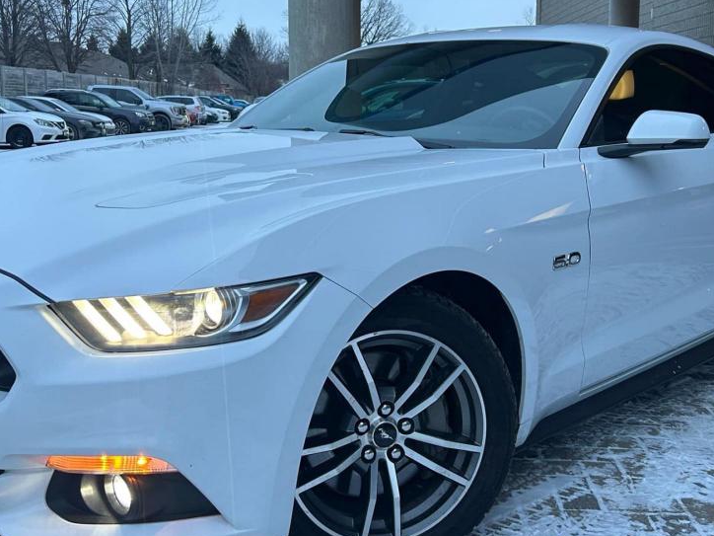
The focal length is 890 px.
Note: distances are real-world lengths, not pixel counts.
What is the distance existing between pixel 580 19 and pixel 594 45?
946 inches

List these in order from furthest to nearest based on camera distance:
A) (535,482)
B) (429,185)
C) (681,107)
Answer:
(681,107)
(535,482)
(429,185)

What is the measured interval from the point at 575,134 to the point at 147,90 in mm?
49642

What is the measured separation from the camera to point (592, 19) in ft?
80.9

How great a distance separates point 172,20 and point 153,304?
56.0 meters

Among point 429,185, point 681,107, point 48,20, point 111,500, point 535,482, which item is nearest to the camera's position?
point 111,500

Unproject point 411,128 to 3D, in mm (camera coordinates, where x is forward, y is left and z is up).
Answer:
(3254, -202, 516)

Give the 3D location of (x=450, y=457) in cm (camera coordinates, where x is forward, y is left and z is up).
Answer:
(247, -26, -52)

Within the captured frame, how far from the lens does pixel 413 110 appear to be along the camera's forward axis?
132 inches

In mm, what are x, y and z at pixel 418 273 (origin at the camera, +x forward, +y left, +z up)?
(2269, -157, -14)

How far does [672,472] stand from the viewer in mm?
3077

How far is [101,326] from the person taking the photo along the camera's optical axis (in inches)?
75.5

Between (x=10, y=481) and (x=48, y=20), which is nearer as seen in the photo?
(x=10, y=481)

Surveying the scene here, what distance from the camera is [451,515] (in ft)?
8.09

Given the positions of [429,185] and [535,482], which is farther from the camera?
[535,482]

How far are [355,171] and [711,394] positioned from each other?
7.22 ft

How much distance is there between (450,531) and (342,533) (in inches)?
13.4

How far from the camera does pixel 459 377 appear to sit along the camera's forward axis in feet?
7.93

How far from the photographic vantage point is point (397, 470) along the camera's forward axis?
2.38 metres

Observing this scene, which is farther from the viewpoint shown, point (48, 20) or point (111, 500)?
point (48, 20)

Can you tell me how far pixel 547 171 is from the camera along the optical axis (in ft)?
8.93

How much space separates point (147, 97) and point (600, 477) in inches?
1270

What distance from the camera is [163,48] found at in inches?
2186
